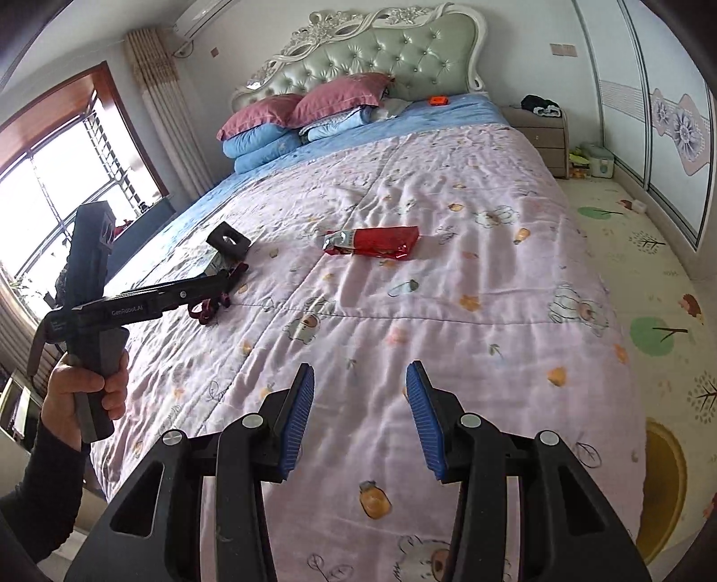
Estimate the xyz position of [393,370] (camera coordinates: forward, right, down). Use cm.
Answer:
(18.3, 2.5, 4.8)

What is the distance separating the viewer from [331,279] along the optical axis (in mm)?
285

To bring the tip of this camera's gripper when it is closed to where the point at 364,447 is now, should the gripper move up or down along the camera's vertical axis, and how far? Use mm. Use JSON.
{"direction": "down", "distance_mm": 50}

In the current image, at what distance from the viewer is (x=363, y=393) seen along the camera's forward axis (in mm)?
177

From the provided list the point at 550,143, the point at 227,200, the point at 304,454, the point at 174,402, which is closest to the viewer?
the point at 304,454

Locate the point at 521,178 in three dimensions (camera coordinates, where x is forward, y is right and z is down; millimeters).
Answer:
(329, 247, -184)

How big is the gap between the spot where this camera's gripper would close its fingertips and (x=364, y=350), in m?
0.075

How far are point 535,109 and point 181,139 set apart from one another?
8.700ft

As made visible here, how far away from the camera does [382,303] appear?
0.234 m

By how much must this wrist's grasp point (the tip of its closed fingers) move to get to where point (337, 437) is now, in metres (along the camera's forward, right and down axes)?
(0.027, -0.013, 0.048)

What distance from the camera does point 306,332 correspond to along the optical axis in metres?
0.238

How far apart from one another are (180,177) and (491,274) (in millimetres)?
2552

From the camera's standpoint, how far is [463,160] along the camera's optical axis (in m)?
0.432

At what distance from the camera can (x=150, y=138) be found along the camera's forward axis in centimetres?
155.1

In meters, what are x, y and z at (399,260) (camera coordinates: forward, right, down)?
(0.273, 0.042, -0.041)

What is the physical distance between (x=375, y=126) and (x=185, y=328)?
47.82 inches

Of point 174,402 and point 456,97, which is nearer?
point 174,402

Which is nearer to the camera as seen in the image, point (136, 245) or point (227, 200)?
point (227, 200)

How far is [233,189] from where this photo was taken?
1346mm

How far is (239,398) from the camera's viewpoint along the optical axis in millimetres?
205

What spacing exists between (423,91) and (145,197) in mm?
2543

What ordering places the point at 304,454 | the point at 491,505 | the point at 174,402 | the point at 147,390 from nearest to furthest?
the point at 491,505, the point at 304,454, the point at 174,402, the point at 147,390

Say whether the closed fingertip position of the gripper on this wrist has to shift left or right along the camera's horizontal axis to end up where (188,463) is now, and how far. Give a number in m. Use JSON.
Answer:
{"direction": "left", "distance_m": 0.051}

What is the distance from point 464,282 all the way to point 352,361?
0.115 meters

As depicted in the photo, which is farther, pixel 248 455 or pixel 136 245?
pixel 136 245

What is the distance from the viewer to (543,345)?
153 mm

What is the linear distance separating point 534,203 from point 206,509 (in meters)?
0.434
